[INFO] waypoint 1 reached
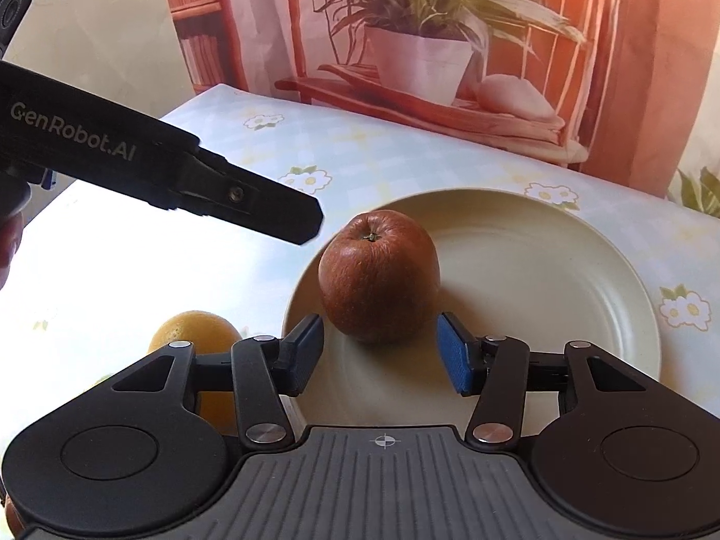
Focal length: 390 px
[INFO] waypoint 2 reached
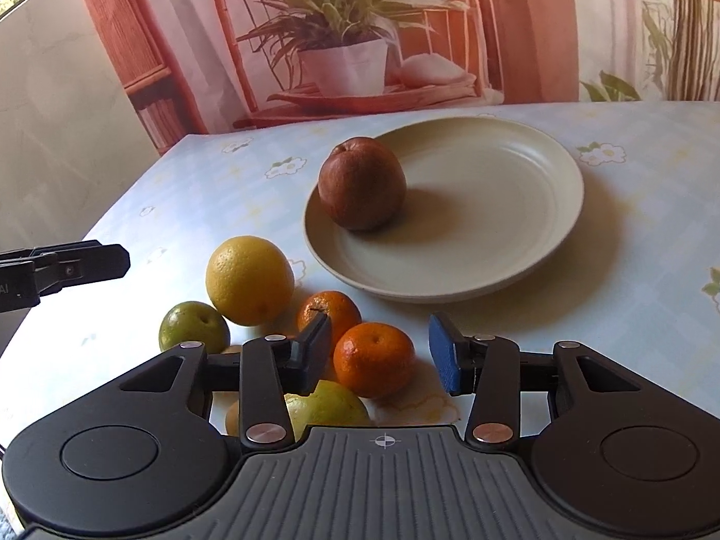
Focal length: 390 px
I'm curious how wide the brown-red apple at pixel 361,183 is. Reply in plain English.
6.1 cm or so.
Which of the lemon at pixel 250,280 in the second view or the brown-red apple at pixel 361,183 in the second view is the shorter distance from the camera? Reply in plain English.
That would be the lemon.
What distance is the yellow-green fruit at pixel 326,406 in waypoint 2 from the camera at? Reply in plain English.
It's 13.8 cm away.
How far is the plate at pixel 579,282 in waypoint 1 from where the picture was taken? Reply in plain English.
20.7 cm from the camera.
